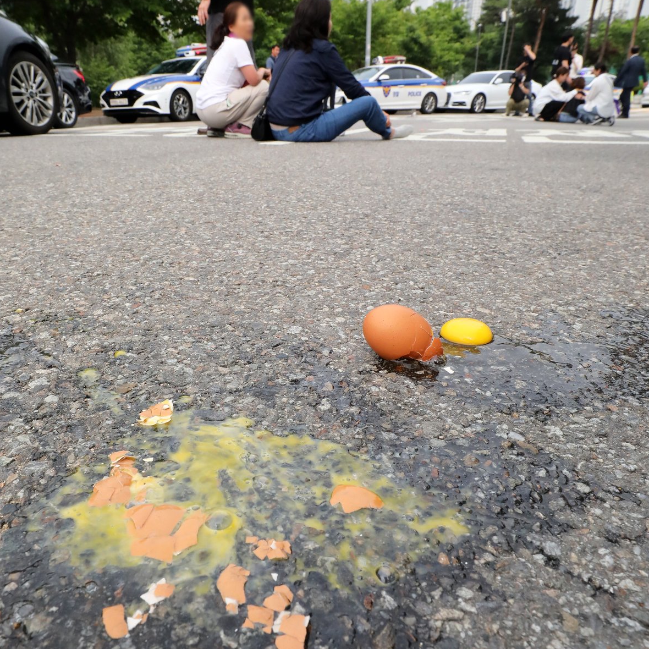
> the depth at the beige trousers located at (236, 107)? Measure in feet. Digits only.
15.5
